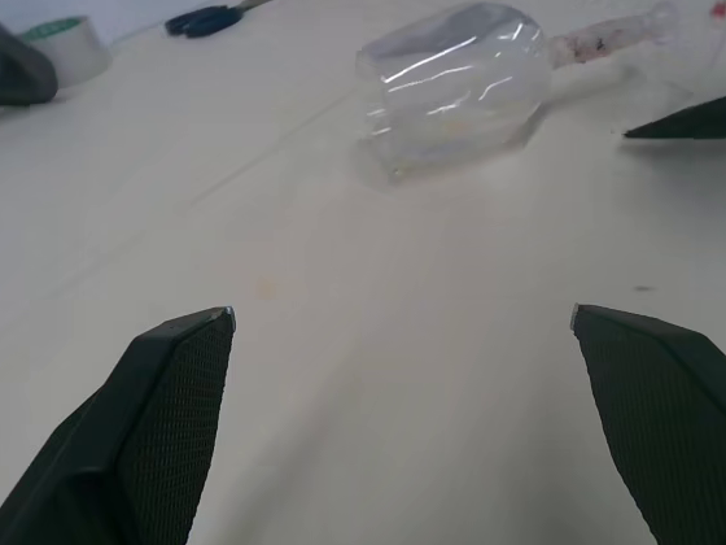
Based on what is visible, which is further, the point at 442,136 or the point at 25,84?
the point at 25,84

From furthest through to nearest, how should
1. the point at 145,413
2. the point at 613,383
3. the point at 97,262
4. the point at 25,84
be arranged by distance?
1. the point at 25,84
2. the point at 97,262
3. the point at 613,383
4. the point at 145,413

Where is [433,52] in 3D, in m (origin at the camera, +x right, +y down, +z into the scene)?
(0.034, -0.105, 0.245)

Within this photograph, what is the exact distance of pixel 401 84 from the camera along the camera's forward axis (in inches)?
9.62

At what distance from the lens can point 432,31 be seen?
250 mm

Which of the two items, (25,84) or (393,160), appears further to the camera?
(25,84)

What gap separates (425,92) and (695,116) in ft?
0.38

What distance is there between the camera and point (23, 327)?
22.5 centimetres

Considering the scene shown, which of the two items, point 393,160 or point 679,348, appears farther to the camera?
point 393,160

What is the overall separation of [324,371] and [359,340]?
0.058 feet

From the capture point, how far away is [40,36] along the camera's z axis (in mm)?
508

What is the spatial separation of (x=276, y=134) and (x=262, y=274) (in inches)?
5.48

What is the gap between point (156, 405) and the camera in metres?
0.07

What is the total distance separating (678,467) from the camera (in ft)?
0.22

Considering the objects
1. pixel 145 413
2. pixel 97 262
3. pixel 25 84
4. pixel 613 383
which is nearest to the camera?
pixel 145 413

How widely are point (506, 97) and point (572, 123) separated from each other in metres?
0.04

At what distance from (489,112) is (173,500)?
0.789 ft

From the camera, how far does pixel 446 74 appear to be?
247 millimetres

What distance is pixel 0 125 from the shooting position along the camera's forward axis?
44.2cm

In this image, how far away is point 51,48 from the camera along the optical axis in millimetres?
491

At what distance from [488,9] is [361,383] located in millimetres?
195

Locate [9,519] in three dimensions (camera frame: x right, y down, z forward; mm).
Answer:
(-39, 27, 54)

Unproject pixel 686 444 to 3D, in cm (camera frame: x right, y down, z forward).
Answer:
(4.3, 2.3, 6.7)
